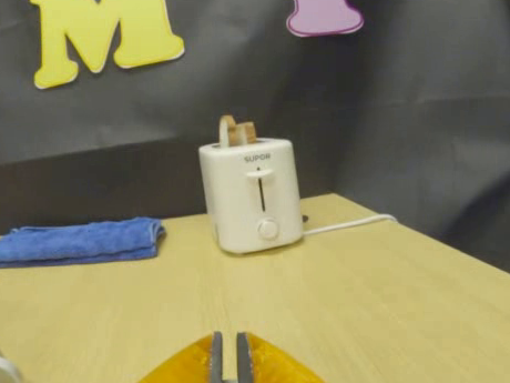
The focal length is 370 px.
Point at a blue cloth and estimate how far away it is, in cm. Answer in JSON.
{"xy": [119, 240], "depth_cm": 57.0}
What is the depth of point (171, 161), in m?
0.759
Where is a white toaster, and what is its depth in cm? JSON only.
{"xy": [246, 171], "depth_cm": 49.2}
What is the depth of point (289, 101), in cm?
71.3
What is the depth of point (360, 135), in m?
0.721
